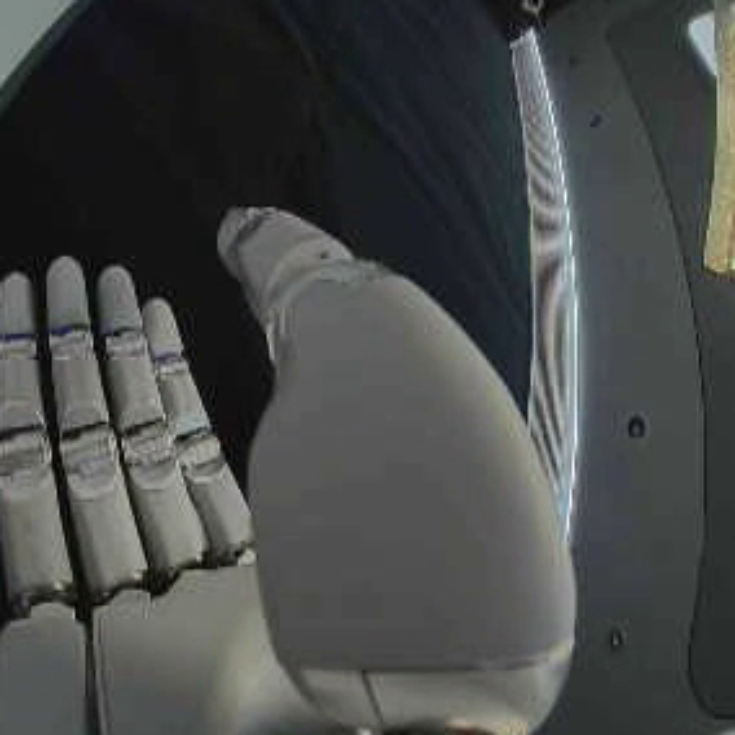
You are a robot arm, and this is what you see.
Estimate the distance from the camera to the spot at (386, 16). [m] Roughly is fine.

1.1

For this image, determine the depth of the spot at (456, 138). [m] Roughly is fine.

1.3

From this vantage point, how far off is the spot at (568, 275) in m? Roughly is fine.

1.5

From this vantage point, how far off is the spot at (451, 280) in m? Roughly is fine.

1.1

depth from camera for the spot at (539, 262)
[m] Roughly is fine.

1.6

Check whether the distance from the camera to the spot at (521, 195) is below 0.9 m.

No.

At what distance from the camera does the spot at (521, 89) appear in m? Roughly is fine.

1.9

